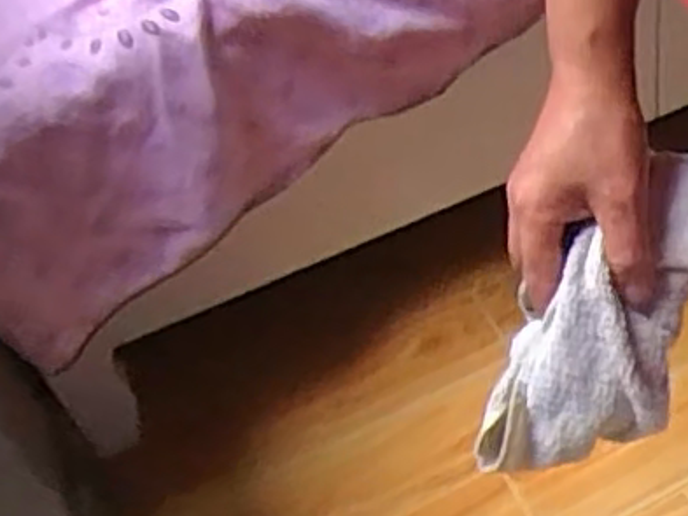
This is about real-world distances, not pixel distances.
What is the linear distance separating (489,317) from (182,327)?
0.366 metres

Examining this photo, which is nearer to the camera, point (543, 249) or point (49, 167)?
point (543, 249)

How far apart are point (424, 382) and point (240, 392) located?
213 mm

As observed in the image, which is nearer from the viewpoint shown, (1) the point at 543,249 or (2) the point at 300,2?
(1) the point at 543,249

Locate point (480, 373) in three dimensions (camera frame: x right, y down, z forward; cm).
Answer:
(16.7, 14.0, 124.9)

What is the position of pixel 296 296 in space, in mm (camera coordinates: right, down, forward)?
(-54, 45, 1263)

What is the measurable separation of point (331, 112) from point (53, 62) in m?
0.259

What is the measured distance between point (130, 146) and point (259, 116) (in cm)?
11.8

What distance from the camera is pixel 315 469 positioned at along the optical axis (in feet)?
3.924

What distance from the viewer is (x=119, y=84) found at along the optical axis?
0.843 metres

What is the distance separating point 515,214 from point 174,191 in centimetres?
46.7

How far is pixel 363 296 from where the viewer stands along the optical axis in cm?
129.0

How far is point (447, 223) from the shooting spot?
1.324 m

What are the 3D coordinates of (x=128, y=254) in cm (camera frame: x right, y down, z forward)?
(-18.9, -0.5, 96.5)

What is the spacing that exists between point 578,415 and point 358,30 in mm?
480

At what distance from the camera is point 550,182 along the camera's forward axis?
489 mm

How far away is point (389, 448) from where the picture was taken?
120.0 centimetres

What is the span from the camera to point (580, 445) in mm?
536

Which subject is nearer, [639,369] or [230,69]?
[639,369]

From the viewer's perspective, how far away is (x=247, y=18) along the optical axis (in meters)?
0.877

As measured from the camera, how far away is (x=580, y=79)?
1.552 ft
